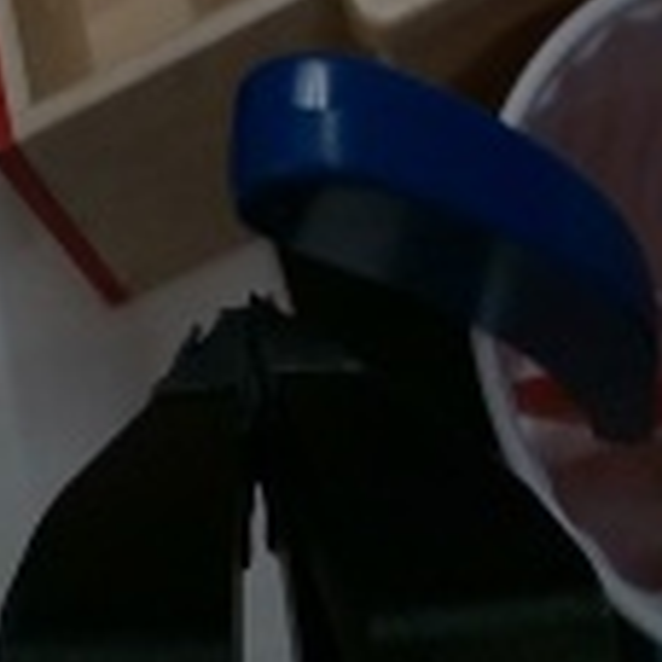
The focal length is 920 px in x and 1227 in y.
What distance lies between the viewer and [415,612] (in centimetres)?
7.7

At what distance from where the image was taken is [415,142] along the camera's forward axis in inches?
5.21

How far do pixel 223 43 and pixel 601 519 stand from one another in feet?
0.477

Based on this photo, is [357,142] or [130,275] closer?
[357,142]

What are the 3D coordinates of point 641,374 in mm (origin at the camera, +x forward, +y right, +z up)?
(203, 64, -7)

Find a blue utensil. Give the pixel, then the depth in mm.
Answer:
(444, 200), 135 mm

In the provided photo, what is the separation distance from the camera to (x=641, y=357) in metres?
0.195

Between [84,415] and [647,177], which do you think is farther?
[84,415]

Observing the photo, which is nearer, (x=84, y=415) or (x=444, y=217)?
(x=444, y=217)

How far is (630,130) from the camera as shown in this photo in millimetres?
227

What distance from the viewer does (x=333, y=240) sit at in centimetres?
14.3

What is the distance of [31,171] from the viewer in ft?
0.734

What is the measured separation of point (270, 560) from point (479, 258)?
5.79 inches

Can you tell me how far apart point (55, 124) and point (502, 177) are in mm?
118

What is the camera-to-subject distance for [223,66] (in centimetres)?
22.5

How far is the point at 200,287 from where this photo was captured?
11.79 inches

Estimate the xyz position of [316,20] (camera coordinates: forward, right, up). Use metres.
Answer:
(0.223, -0.004, 0.057)

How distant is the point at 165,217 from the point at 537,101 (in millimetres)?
119
